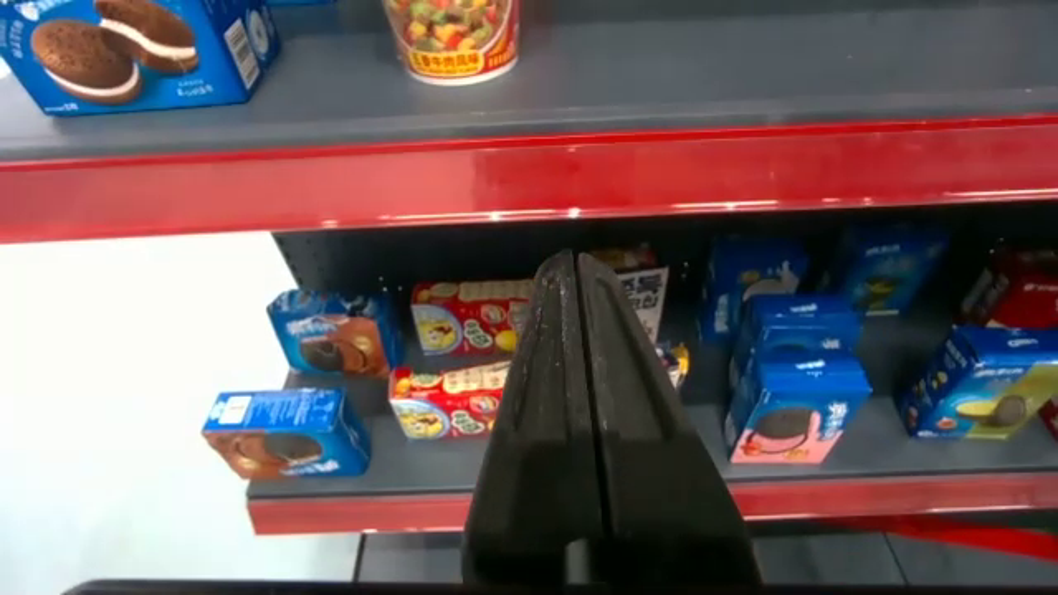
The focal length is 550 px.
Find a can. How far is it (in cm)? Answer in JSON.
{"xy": [457, 33], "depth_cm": 27.2}
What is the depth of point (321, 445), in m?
0.54
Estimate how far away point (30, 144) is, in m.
0.27
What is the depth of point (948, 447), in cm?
56.5
